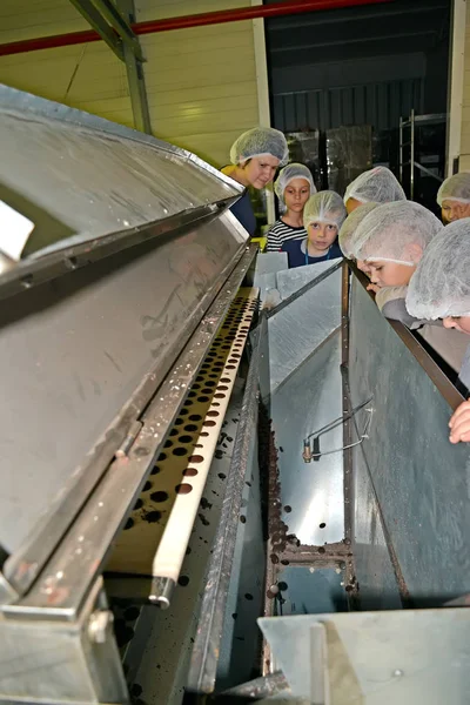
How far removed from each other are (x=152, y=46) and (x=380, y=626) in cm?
547

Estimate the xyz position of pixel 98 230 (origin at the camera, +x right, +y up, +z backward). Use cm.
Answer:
(-21, 18, -63)

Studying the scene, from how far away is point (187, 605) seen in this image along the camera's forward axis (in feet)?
2.73

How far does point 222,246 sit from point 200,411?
98 centimetres

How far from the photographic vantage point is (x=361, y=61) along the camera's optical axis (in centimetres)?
529

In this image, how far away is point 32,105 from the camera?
0.98 m

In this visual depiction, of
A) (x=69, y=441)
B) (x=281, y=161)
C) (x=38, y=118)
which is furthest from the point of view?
(x=281, y=161)

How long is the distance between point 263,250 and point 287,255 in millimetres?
398

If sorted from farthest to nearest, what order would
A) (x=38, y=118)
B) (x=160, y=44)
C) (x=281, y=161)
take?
(x=160, y=44), (x=281, y=161), (x=38, y=118)

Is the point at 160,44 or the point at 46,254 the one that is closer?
the point at 46,254

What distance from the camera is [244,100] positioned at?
453 centimetres

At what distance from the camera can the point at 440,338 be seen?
59.4 inches

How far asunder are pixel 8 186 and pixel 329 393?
2.04 metres

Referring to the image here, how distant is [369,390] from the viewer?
1.64 meters

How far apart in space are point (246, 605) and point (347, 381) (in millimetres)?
1294

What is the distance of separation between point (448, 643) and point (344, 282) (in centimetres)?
202

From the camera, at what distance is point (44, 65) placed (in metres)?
4.72

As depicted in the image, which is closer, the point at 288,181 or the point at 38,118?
the point at 38,118

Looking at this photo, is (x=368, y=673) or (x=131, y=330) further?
(x=131, y=330)

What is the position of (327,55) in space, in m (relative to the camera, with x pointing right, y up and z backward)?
(1.17, 3.77, -5.25)

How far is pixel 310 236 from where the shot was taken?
2.72m

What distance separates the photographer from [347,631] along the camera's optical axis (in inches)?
20.6

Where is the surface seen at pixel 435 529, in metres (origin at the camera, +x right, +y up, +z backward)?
(0.45, -0.40, -0.93)
